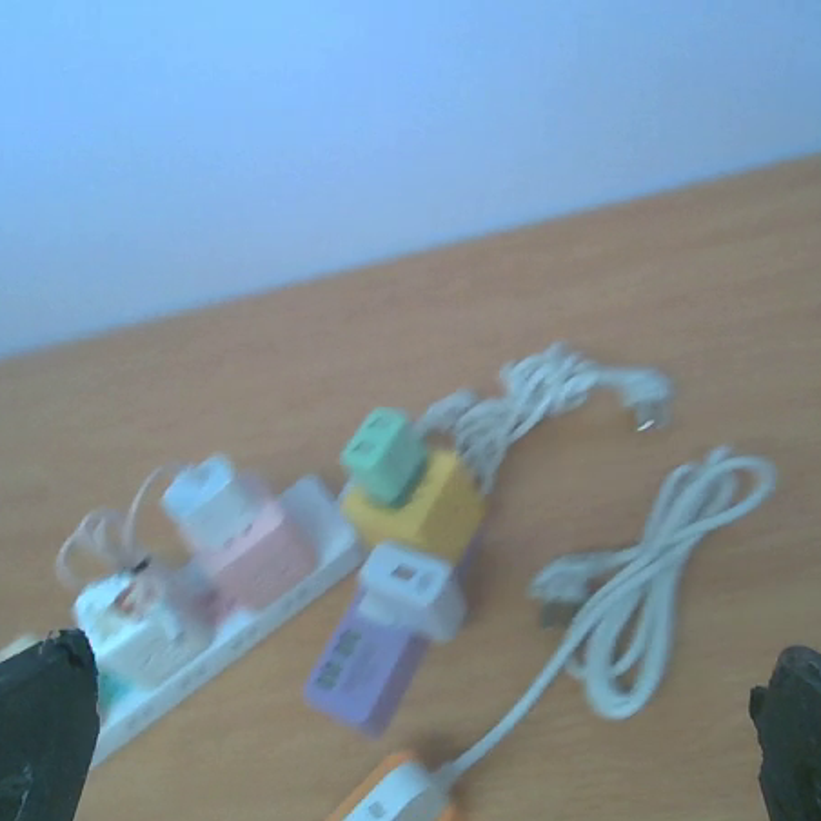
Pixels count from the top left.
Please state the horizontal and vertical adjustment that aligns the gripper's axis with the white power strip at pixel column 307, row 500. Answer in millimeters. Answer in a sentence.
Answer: It's 87 millimeters left and 202 millimeters down.
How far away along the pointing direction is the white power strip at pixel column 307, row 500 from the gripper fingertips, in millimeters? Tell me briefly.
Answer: Roughly 377 millimeters.
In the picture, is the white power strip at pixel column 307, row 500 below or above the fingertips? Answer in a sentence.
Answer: In the picture, the white power strip at pixel column 307, row 500 is above the fingertips.
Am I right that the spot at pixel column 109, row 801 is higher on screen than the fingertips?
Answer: No.
